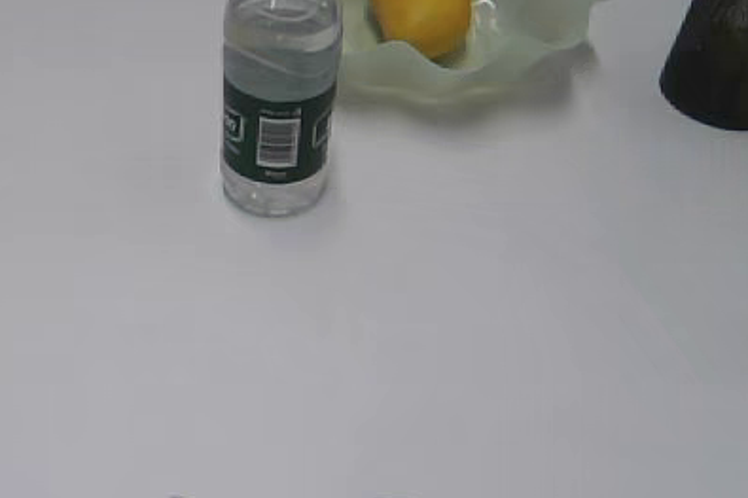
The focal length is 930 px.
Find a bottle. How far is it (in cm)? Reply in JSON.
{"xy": [283, 17], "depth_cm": 43.2}
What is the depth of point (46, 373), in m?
0.427
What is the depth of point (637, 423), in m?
0.423
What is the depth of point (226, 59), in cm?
45.7
